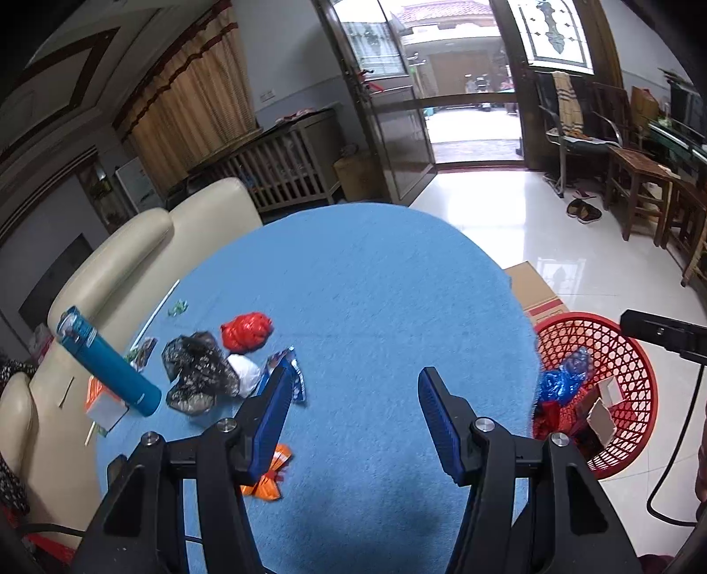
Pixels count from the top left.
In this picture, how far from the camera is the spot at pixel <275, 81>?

75.4 inches

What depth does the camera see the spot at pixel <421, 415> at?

9.5 inches

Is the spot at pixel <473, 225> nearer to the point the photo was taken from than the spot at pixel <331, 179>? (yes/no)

yes

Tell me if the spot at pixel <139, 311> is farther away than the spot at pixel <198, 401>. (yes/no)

yes

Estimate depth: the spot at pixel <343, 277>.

17.4 inches

